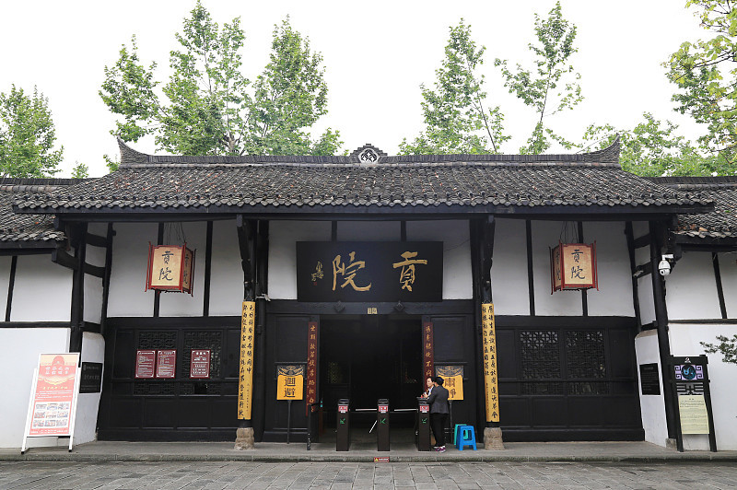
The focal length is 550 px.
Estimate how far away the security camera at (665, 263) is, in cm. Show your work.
Opposite edges: (667, 254), (663, 276)
Real size ≈ 40.8 cm
Apparent size = sqrt((667 - 663)^2 + (276 - 254)^2) = 22 px
Distance = focal length * real size / apparent size = 550 * 40.8 / 22 = 1020.0 cm
